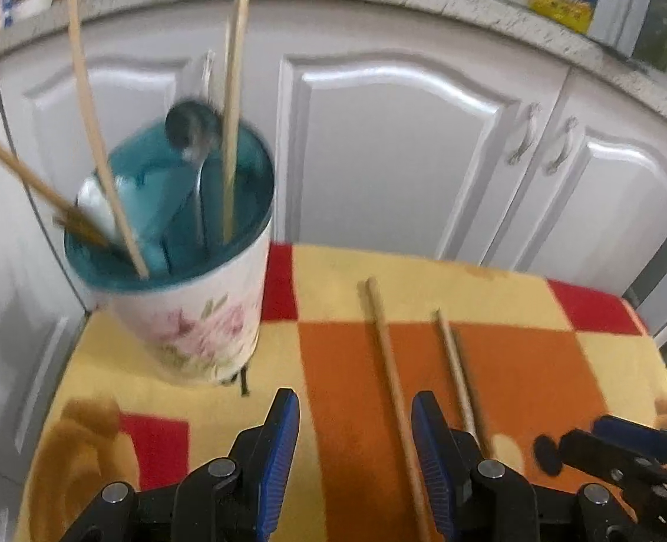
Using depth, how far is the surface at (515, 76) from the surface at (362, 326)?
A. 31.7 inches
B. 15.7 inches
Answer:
B.
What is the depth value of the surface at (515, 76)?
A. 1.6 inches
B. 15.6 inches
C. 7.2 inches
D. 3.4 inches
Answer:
B.
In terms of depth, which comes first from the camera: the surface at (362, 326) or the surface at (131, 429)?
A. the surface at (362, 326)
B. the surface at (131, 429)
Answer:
B.
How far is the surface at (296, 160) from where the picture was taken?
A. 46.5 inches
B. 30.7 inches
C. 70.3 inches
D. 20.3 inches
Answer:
D.
